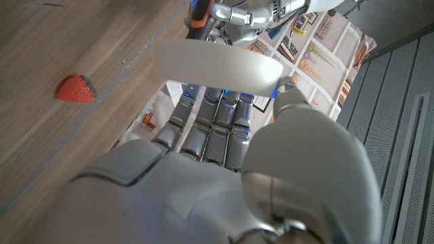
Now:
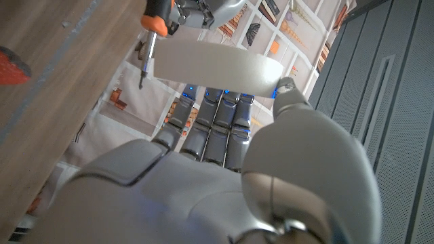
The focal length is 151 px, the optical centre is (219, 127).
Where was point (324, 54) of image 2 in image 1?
[345, 90]
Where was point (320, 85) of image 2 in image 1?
[345, 120]
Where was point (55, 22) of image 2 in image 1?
[117, 60]
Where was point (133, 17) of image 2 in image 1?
hidden
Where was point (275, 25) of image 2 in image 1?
[293, 63]
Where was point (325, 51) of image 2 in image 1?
[346, 87]
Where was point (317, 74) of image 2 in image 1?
[339, 109]
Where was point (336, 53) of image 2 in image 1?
[360, 90]
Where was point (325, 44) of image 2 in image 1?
[345, 80]
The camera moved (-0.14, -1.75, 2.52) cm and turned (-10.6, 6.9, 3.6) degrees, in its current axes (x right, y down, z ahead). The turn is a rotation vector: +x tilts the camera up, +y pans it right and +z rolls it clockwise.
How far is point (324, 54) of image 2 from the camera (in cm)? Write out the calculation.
Match in image 1: (345, 90)
Lens distortion: small, but non-square pixels can throw off triangulation
Depth by eye ~ 88.0 cm
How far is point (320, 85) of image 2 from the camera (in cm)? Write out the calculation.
Match in image 1: (345, 120)
Lens distortion: small
Corrected for the turn = (345, 120) rotated by (10.6, -6.9, -3.6) degrees = (318, 86)
Disparity in x = 318 - 320 = -2 px, too small to triangulate
Depth by eye ~ 178.0 cm
